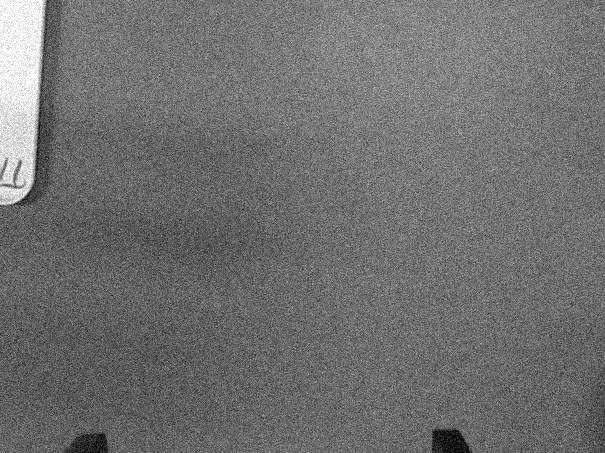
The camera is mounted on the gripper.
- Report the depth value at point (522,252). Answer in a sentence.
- The camera is separated from point (522,252) by 55.0cm.
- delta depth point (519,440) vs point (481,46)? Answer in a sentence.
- The range offset of point (519,440) beyond point (481,46) is 9.7cm.
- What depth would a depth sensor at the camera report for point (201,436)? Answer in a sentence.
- The scene depth at point (201,436) is 62.0cm.
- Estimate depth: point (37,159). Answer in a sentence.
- As far as I can tell, point (37,159) is 55.0cm from the camera.
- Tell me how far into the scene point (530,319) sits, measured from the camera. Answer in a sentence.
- From where the picture was taken, point (530,319) is about 56.7cm away.
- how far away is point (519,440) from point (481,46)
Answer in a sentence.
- Taking depth into account, point (481,46) and point (519,440) are 42.5cm apart.
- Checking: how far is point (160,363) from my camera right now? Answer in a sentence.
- Point (160,363) has a depth from the camera of 60.0cm.
